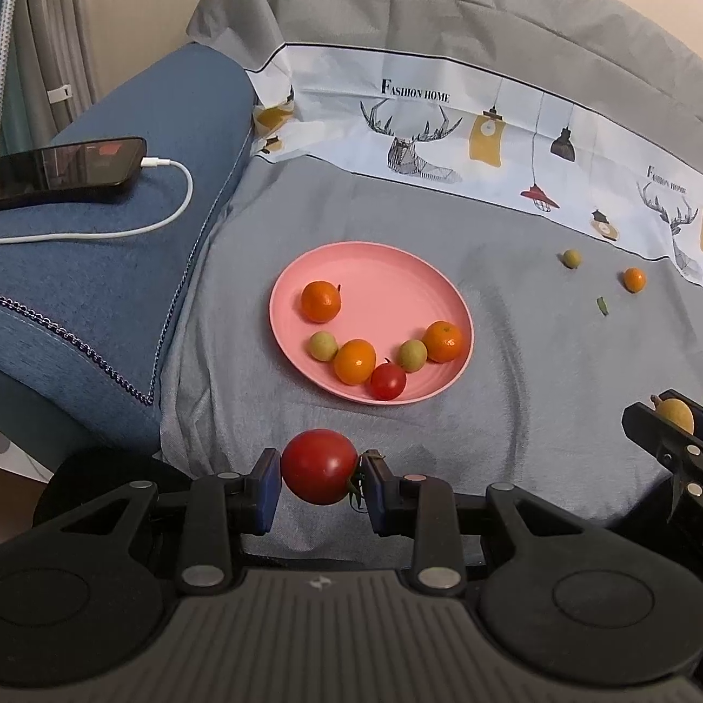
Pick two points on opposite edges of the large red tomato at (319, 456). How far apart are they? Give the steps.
Actual span ≈ 2.8 cm
Endpoints: (319, 429), (319, 505)
Span in pixels = 505 − 429 = 76 px
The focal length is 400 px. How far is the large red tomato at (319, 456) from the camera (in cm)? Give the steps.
Distance from the camera = focal length × actual span / span in pixels = 400 × 2.8 / 76 = 14.7 cm
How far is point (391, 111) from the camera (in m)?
0.61
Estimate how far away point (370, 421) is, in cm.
33.9
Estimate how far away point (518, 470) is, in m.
0.32
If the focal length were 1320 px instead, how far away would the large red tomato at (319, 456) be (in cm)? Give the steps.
Distance from the camera = focal length × actual span / span in pixels = 1320 × 2.8 / 76 = 48.6 cm
